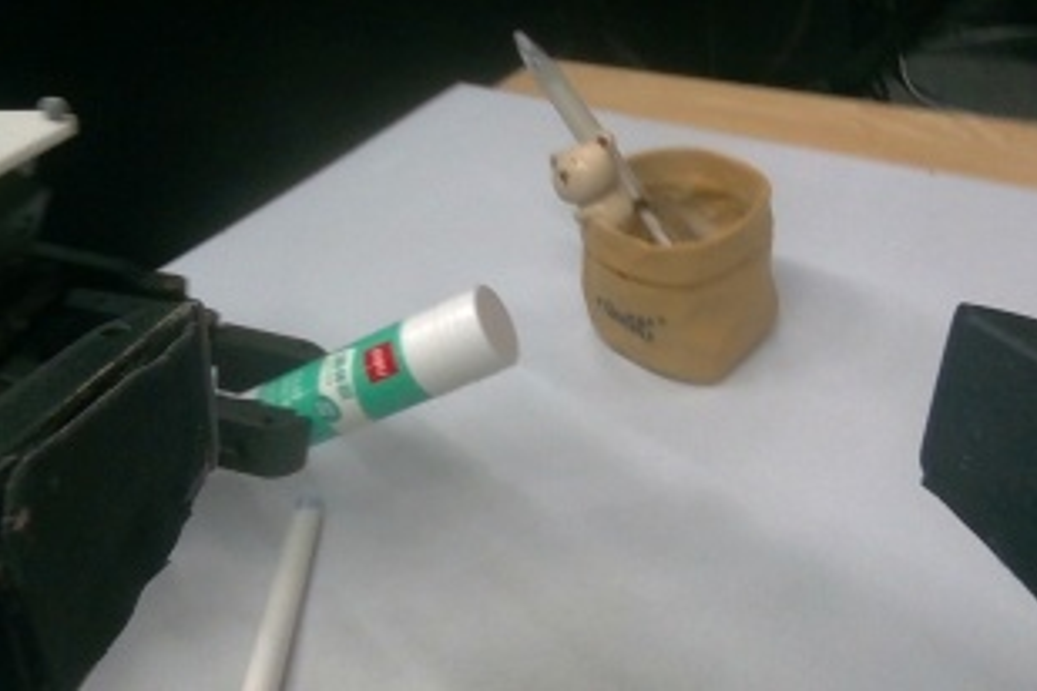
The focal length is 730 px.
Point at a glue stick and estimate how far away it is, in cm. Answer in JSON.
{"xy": [451, 347], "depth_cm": 20.0}
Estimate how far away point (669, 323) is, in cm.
29.5
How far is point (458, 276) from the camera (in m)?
0.426
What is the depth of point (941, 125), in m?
0.449
